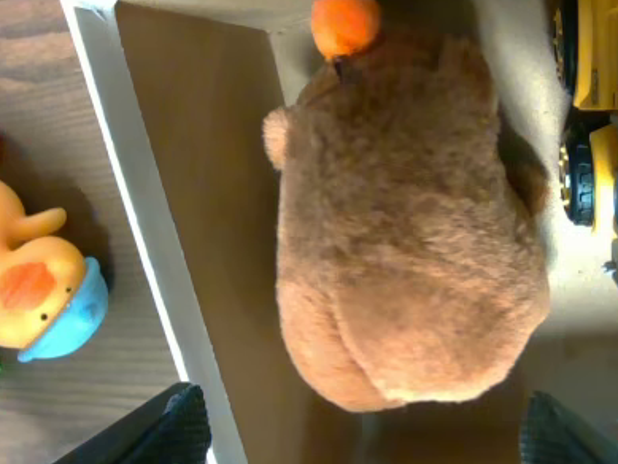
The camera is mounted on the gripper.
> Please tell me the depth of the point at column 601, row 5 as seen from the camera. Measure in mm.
Estimated at 121 millimetres.
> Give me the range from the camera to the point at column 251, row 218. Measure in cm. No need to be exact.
Close to 16 centimetres.
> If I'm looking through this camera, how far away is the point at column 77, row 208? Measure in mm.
Close to 263 millimetres.
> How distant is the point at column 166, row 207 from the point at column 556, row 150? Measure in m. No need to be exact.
~0.13 metres
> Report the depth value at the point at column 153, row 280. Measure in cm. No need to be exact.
About 13 centimetres from the camera.
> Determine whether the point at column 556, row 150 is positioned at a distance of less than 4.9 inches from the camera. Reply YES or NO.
NO
